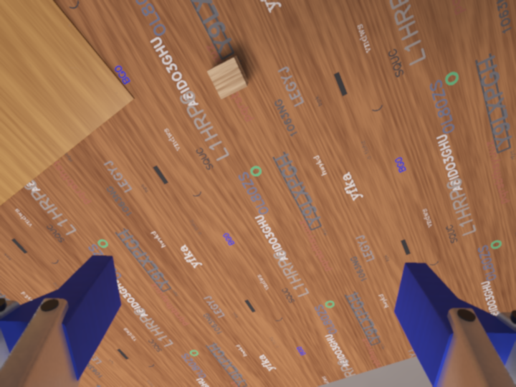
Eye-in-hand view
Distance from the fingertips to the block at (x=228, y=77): 0.18 m.
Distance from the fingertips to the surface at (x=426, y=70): 0.24 m.
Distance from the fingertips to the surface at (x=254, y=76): 0.20 m.
